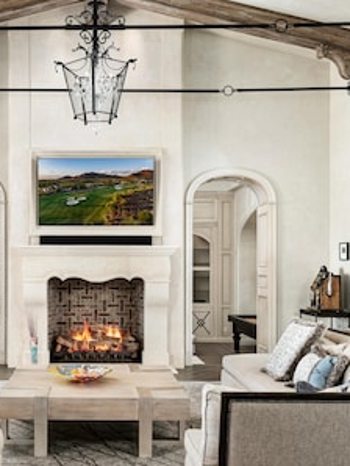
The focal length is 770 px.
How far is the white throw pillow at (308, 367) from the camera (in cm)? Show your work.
Edges: (314, 352), (294, 384)
Actual size ~ 28.5 cm
Size in the image = sqrt((314 - 294)**2 + (384 - 352)**2) = 38 px
Distance from the camera = focal length * actual size / size in the image = 770 * 28.5 / 38 = 577.5 cm
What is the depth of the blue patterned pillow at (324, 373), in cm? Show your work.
Edges: (327, 356), (317, 390)
Actual size ~ 24.4 cm
Size in the image = sqrt((327 - 317)**2 + (390 - 356)**2) = 35 px
Distance from the camera = focal length * actual size / size in the image = 770 * 24.4 / 35 = 536.8 cm
